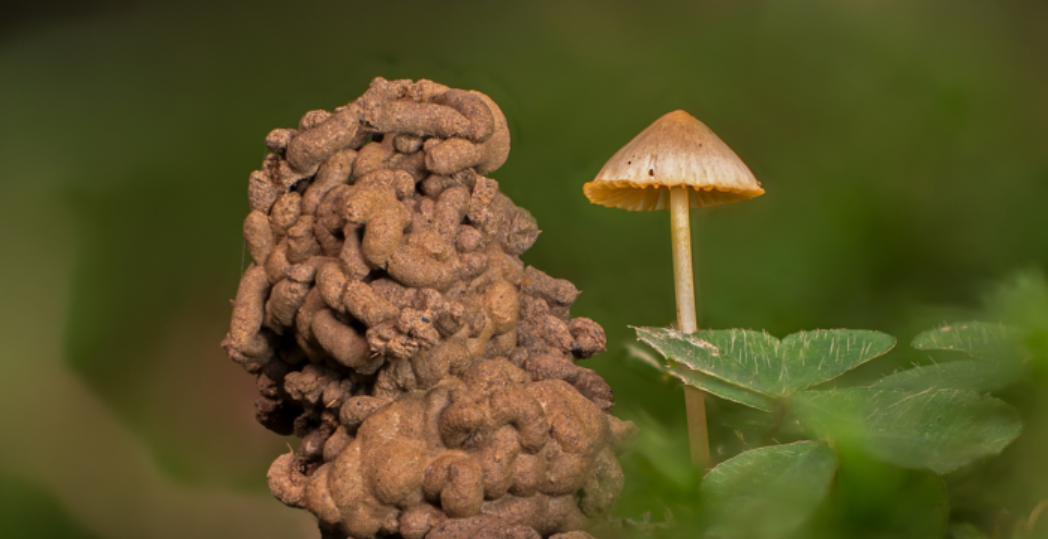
Input: depth of the mushroom
Tell me briefly.
Output: Somewhere near 5 in.
Input: In this image, is the green leaf at (768, 355) over 2 in away from the camera? (yes/no)
Output: yes
Input: Camera-to-point at (970, 187) range? Tell me briefly.
Output: 7 in from the camera.
